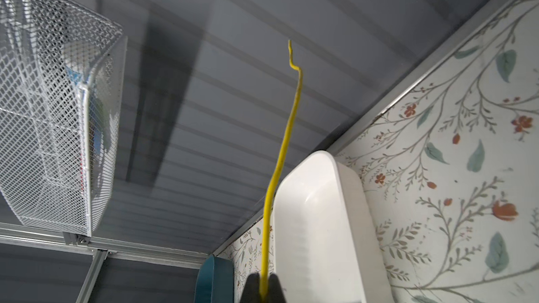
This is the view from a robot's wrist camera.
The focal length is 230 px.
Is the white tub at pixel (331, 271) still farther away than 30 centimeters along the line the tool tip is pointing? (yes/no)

No.

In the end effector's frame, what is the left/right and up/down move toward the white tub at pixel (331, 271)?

Right: 10.4 centimeters, then down: 20.9 centimeters.

